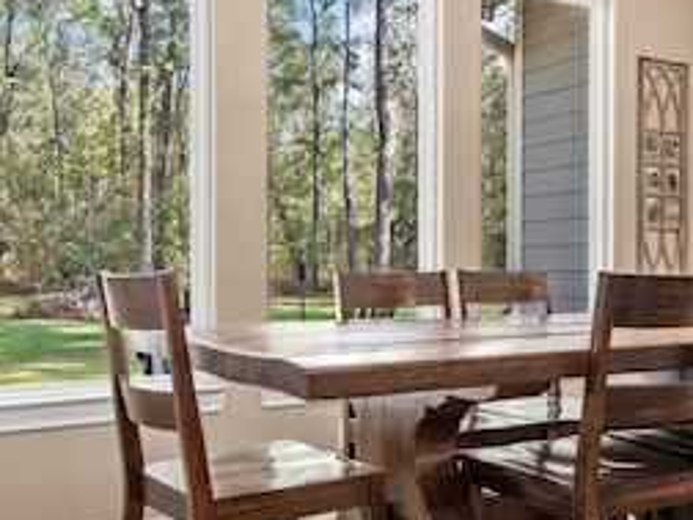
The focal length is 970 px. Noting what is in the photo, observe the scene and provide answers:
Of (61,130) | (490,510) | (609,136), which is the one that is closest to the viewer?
(490,510)

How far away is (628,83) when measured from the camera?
15.3 ft

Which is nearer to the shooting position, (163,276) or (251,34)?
(163,276)

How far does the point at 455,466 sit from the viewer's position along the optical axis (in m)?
2.11

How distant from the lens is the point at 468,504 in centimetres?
212

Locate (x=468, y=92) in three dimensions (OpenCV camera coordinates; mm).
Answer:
(536, -722, 4151)

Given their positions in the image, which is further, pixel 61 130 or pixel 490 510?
pixel 61 130

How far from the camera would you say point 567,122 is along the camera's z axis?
4.60 m

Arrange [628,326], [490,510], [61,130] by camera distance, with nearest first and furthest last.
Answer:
[628,326] → [490,510] → [61,130]

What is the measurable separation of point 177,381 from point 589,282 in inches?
126

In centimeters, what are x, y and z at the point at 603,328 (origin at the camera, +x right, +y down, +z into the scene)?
(49, 13, 180)

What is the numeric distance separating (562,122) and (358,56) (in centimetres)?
117

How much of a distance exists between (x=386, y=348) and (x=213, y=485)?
443 mm

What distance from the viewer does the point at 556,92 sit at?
15.0 feet

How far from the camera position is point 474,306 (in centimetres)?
334

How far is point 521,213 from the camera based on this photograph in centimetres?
448

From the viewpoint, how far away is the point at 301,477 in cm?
200

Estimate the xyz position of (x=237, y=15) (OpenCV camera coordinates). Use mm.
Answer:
(-385, -893, 3606)

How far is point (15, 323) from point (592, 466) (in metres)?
2.16

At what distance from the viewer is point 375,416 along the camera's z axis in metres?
2.25

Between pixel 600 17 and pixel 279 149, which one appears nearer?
pixel 279 149

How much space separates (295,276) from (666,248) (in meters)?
2.11

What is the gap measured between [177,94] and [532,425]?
6.07 feet
